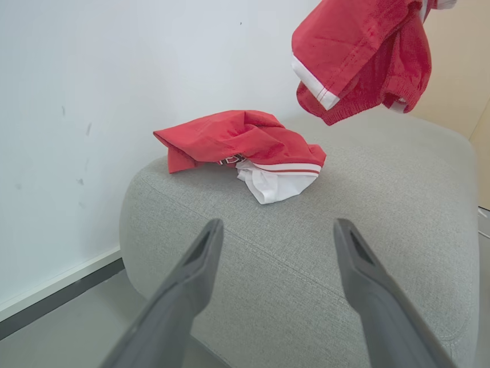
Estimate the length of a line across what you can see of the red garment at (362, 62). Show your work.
True span: about 13.8 cm
Endpoints: (292, 62), (430, 62)
Apparent span = 430 - 292 = 138 px
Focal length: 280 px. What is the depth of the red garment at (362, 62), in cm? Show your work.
Depth = focal length * true span / apparent span = 280 * 13.8 / 138 = 28.0 cm
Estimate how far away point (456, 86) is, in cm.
124.9
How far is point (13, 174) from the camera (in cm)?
39.1
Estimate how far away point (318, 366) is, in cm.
31.7
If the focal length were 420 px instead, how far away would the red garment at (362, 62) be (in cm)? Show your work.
Depth = focal length * true span / apparent span = 420 * 13.8 / 138 = 42.0 cm
